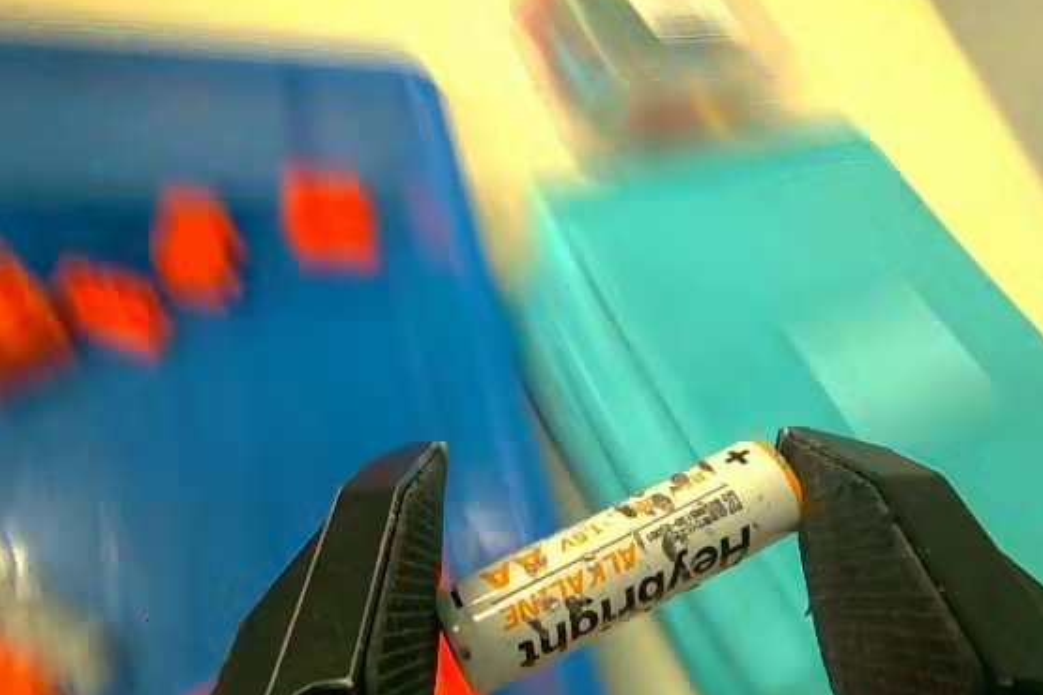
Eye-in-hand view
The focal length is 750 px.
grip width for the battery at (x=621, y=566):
1.3 cm
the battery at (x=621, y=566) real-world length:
4.8 cm
